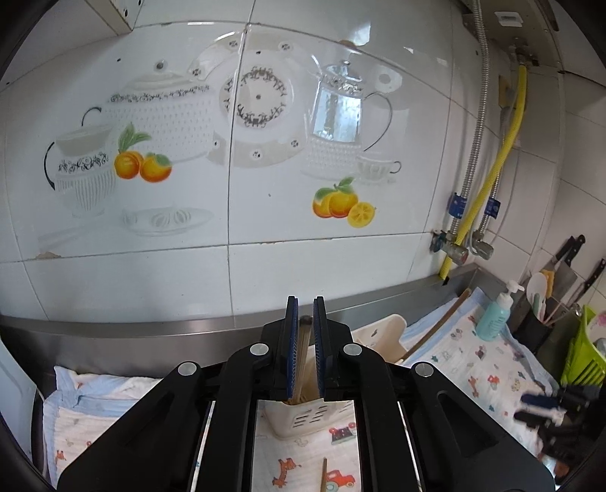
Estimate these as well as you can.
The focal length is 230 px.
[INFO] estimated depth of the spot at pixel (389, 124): 26.6 cm
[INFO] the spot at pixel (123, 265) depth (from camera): 21.1 cm
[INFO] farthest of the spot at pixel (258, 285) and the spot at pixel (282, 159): the spot at pixel (258, 285)
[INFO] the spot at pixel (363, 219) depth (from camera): 31.8 cm
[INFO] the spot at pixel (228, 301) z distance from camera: 29.3 cm
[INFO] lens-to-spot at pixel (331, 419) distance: 24.9 cm
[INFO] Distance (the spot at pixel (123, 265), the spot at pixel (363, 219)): 31.9 cm
